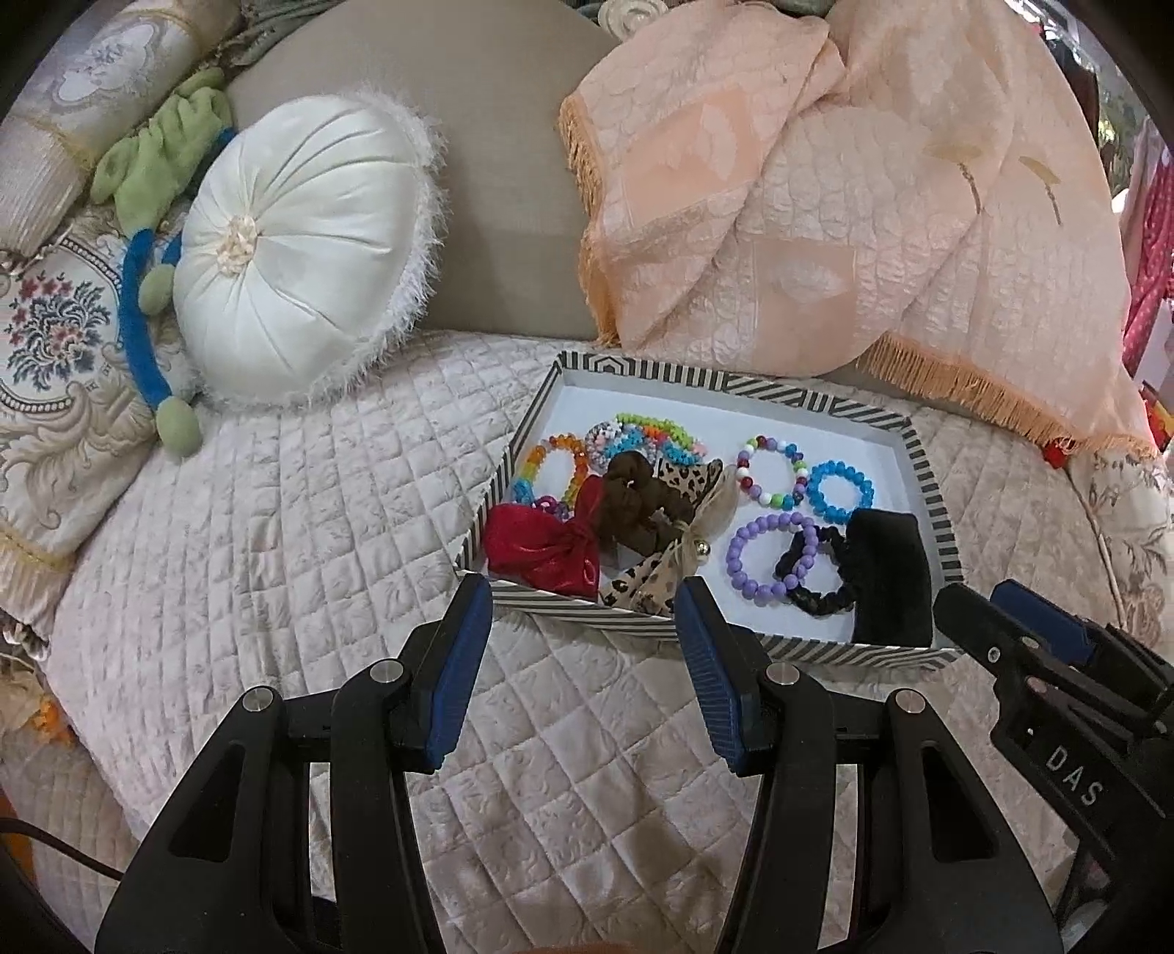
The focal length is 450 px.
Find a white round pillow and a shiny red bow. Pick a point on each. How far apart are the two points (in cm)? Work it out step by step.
White round pillow: pixel (312, 230), depth ≈ 32.2 cm
Shiny red bow: pixel (552, 555), depth ≈ 26.1 cm
Gap in the image plane ≈ 36.5 cm
Depth gap = 32.2 − 26.1 = 6.1 cm
Total distance = √(gap in the image plane² + depth gap²) = √(36.5² + 6.1²) = 37.0 cm
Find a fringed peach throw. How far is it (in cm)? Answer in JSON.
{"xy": [882, 180], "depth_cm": 28.7}
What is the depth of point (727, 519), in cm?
30.2
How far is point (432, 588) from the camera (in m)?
0.277
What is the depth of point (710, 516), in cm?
28.4
